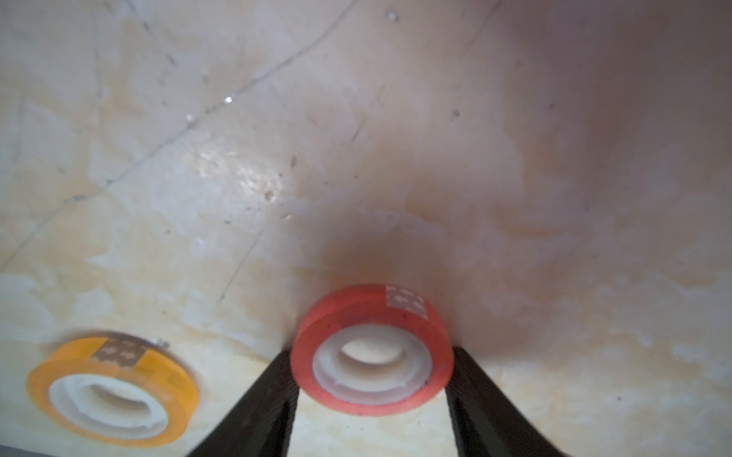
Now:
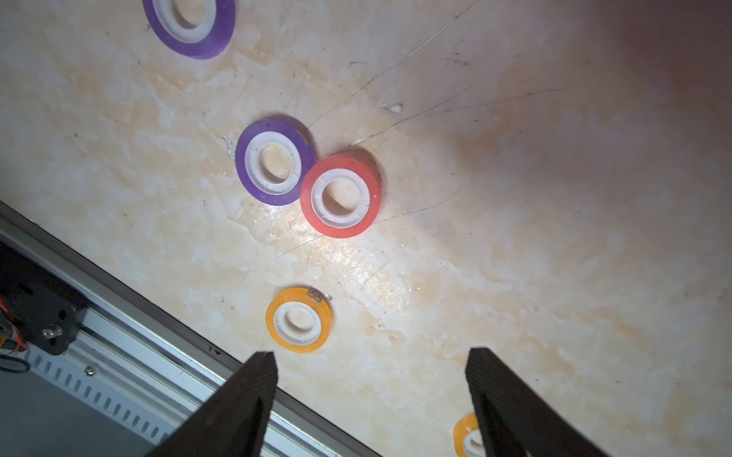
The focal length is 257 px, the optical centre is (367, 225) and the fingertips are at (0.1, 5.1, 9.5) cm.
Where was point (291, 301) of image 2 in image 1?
[74, 374]
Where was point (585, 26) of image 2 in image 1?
out of view
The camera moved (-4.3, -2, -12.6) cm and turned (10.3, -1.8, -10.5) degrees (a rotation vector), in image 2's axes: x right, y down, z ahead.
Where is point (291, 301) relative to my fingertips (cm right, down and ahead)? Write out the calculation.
Same point in image 1: (74, 374)
Lens distortion: small
Without the rotation = (74, 374) rotated by (-10.3, 1.8, 10.5) degrees = (34, 373)
Shift in x = 34 - 291 = -257 px
Pixels from centre = 34 - 367 = -333 px
Depth = (focal length * move right - pixels from centre * move ahead) / shift = (257 * (-4.3) - (-333) * (-12.6)) / (-257) = (-1105.1 - 4195.8) / (-257) = -5300.9 / (-257) = 20.6 cm
Right of the camera ≈ -6.1 cm
Down from the camera ≈ 5.8 cm
From the fingertips = (right, down, depth) - fingertips = (-6.1, 5.8, 20.6) - (0.1, 5.1, 9.5) = (-6.2, 0.7, 11.1) cm
Between the fingers? no
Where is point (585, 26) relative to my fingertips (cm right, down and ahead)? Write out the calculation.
Same point in image 1: out of view, so can't triangulate
Depth by eye ≈ 15.1 cm
Right of the camera ≈ 12.9 cm
Down from the camera ≈ -11.0 cm
From the fingertips = (right, down, depth) - fingertips = (12.9, -11.0, 15.1) - (0.1, 5.1, 9.5) = (12.8, -16.1, 5.6) cm
Between the fingers? no
